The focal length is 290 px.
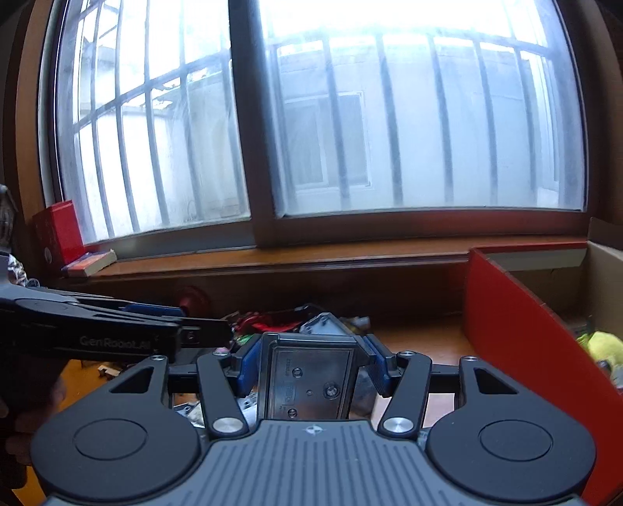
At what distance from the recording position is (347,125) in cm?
56.0

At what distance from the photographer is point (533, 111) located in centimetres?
46.3

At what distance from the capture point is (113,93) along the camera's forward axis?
0.570 metres

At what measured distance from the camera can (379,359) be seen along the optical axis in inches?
3.93

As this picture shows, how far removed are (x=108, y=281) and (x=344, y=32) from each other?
2.379 ft

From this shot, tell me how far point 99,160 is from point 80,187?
0.410ft

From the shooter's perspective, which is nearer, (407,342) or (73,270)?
(407,342)

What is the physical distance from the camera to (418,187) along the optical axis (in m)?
0.588

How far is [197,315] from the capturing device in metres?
0.453

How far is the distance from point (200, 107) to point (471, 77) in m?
0.631

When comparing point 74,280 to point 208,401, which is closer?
point 208,401

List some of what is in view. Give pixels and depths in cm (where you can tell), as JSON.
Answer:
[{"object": "wooden window sill", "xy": [312, 257]}, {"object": "book", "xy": [92, 263], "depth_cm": 52.0}, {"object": "red box", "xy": [58, 230]}]

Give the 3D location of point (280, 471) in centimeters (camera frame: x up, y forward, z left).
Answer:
(-3.6, 4.3, 0.6)

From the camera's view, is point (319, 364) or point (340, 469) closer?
point (340, 469)

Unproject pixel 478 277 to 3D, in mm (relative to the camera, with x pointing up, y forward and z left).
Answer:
(-9, 316, -200)

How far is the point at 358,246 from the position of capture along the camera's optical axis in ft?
1.523

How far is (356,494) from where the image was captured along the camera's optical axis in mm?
38

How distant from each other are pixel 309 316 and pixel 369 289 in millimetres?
96
